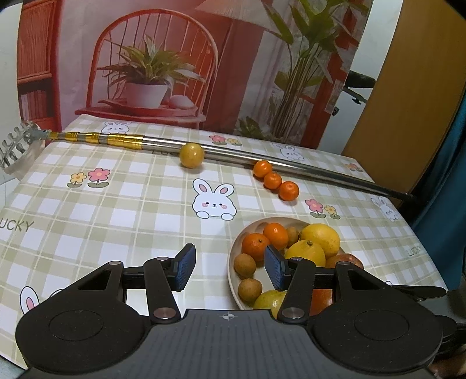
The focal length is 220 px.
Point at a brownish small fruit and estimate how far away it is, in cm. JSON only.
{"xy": [245, 267], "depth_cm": 24.1}
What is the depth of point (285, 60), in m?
0.618
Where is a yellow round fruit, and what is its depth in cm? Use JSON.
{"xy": [322, 234], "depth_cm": 27.3}
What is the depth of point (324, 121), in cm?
80.8
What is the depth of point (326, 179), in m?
0.488
